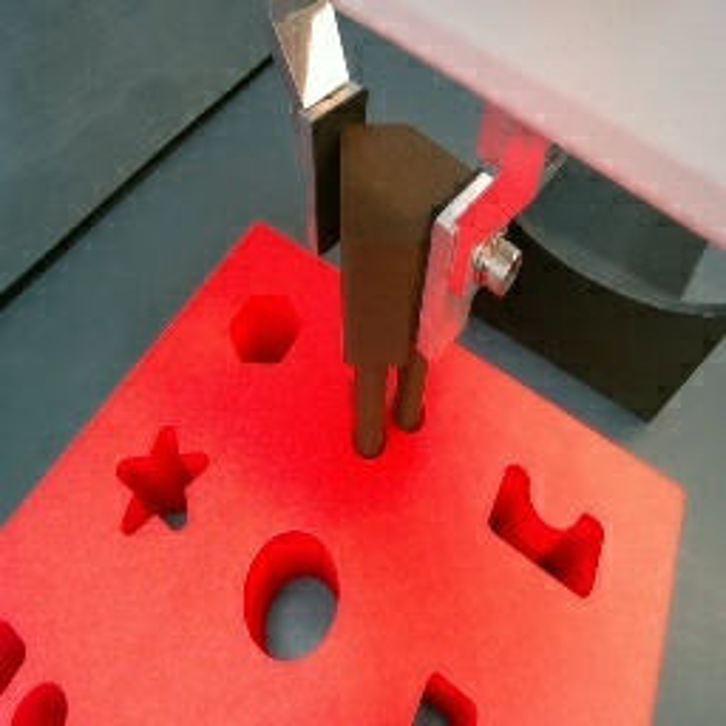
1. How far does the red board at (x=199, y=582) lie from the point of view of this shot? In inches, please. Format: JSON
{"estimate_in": 6.5}
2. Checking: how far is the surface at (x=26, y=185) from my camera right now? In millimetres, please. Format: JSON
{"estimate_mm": 290}
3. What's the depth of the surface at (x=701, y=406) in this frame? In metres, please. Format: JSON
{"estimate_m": 0.254}
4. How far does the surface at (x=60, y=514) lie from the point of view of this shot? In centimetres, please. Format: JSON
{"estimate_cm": 17.5}
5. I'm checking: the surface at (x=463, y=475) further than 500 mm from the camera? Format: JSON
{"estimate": false}
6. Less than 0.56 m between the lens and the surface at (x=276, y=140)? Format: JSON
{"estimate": true}
